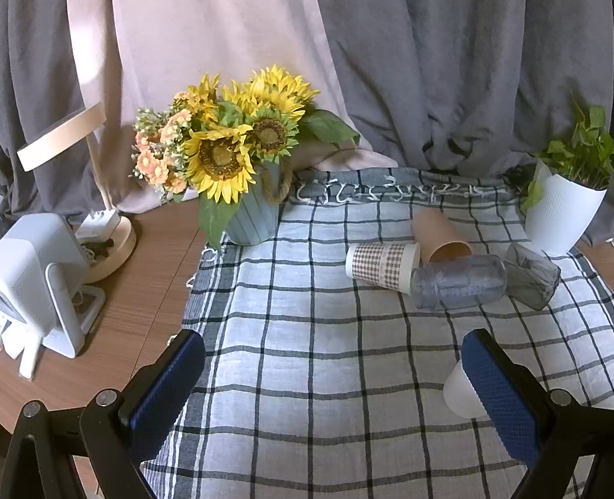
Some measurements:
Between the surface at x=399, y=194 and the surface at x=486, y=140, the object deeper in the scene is the surface at x=399, y=194.
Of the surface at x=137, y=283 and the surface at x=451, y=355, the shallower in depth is the surface at x=451, y=355.
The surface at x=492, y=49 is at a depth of 13.9in.
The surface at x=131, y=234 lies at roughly 21.6in from the camera.
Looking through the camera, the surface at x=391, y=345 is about 14.3in away.
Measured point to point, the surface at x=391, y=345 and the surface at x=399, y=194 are 12.6in apart.
